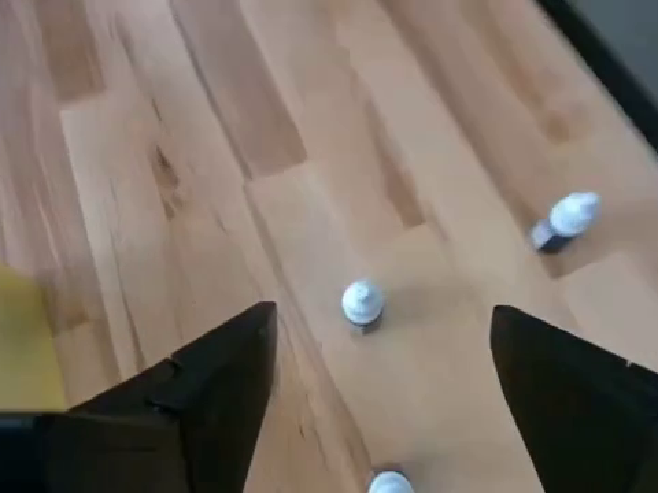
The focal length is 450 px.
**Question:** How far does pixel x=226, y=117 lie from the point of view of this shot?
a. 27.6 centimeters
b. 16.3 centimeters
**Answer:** a.

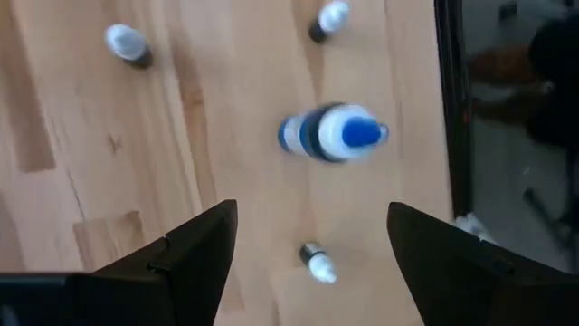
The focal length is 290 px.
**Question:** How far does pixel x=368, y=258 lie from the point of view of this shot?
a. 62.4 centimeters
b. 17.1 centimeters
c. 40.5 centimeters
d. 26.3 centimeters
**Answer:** d.

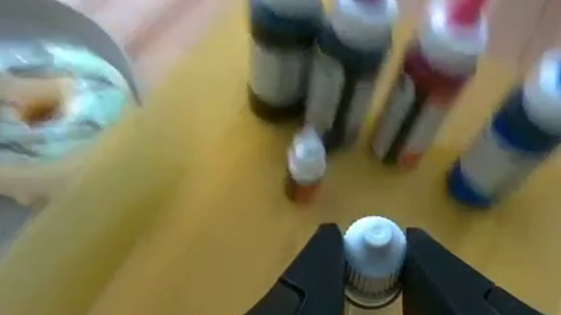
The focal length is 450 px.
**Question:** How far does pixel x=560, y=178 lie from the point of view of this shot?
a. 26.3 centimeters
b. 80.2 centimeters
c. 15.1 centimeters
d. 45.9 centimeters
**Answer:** a.

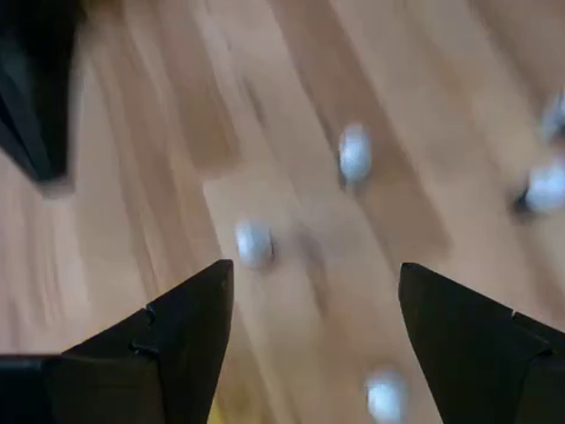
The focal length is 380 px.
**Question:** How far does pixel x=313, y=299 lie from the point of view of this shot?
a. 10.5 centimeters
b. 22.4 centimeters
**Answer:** b.

